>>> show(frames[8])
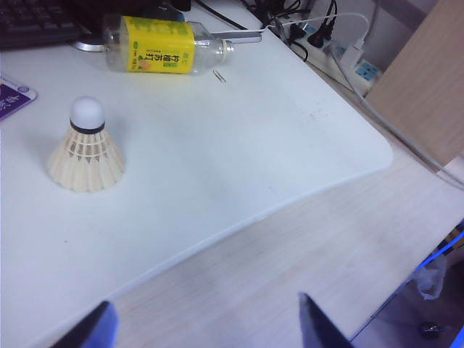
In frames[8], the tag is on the left.
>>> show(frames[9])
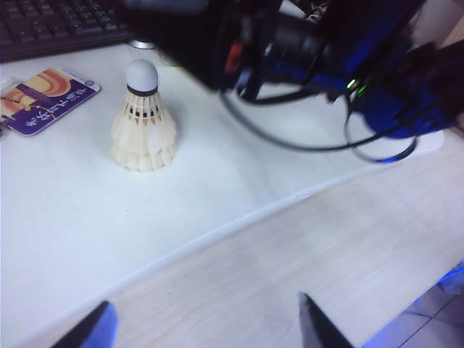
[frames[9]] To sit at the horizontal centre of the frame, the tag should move right.
